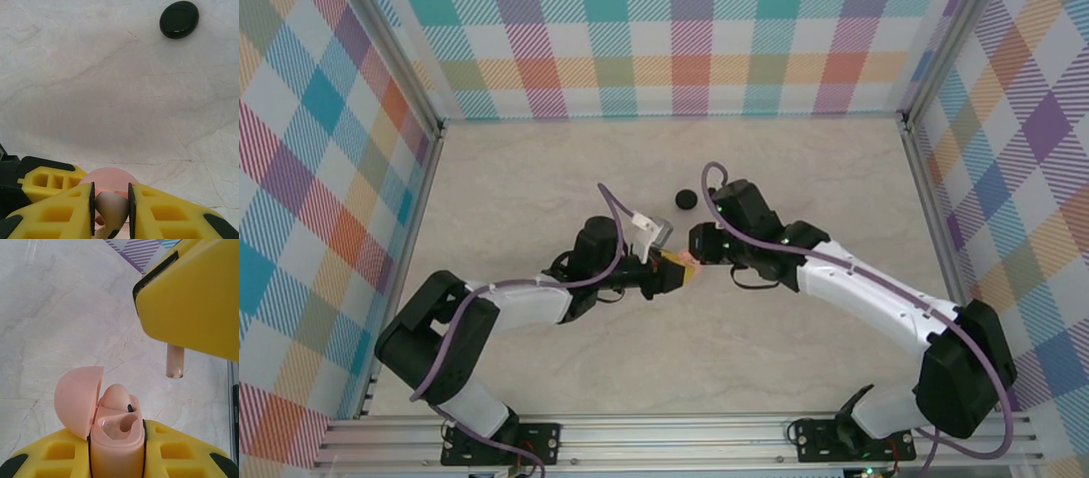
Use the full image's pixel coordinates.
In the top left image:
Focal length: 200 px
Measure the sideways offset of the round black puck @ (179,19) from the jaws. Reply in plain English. The arm's lateral step to align the jaws with the round black puck @ (179,19) is 8.8 cm right.
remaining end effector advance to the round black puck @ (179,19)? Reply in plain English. Depth-wise, along the approach, the round black puck @ (179,19) lies in front of the fingers by 21.3 cm.
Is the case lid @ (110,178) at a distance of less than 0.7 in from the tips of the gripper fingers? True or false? False
